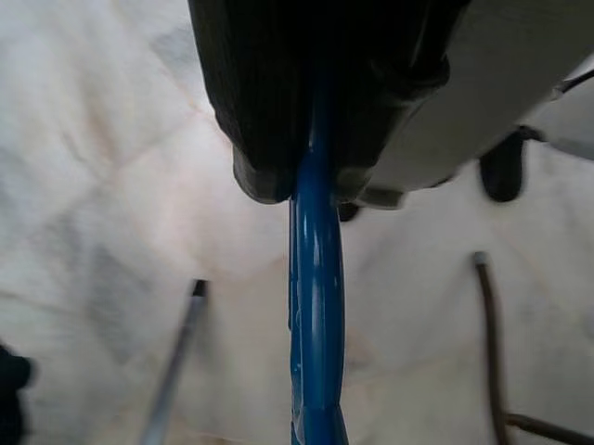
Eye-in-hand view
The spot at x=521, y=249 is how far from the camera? 0.595m
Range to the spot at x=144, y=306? 0.609m
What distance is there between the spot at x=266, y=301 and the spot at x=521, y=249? 0.419m
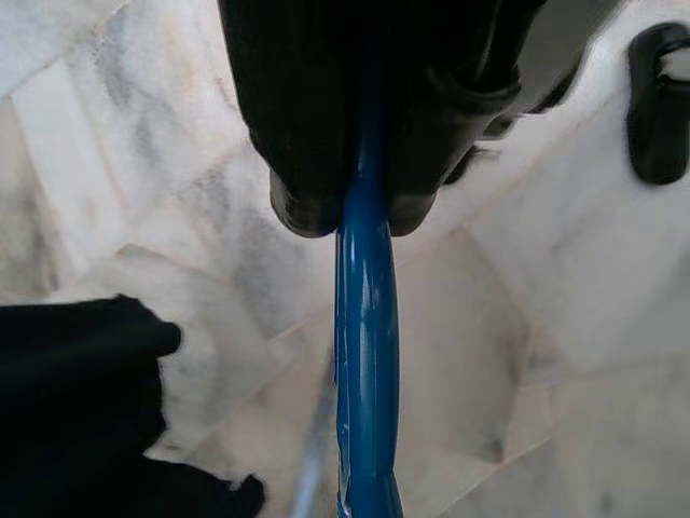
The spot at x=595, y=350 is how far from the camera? 0.577m
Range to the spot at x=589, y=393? 0.582m
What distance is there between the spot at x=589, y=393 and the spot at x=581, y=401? 0.016m
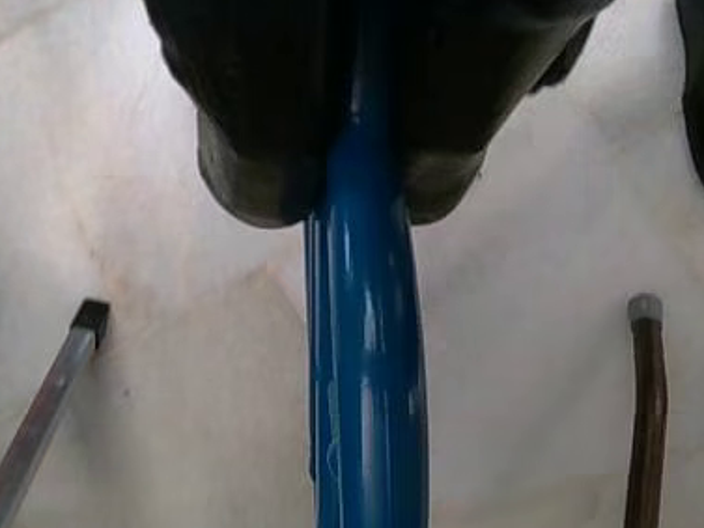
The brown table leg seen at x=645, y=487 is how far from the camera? 0.502m
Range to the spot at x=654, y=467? 0.510m
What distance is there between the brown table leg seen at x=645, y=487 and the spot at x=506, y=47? 0.501m
